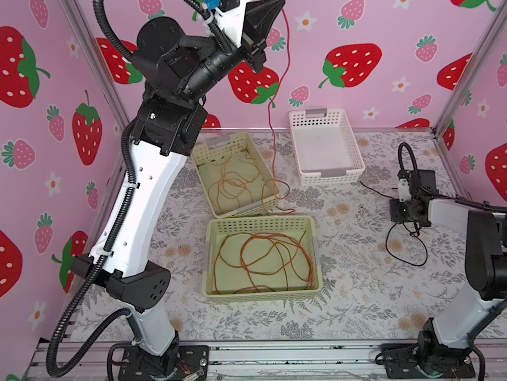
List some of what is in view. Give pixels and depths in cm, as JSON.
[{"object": "small green basket", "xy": [235, 178], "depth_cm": 109.4}]
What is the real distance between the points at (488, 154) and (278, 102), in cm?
69.4
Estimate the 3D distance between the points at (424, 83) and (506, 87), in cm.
24.5
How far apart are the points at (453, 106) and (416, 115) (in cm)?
12.4
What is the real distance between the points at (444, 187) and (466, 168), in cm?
12.4
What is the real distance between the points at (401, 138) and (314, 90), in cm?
37.8
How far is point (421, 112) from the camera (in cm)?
121.0
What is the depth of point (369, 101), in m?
1.180
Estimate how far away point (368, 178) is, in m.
1.101
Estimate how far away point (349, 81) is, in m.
1.116
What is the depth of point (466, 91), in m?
1.105
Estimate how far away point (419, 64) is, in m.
1.060
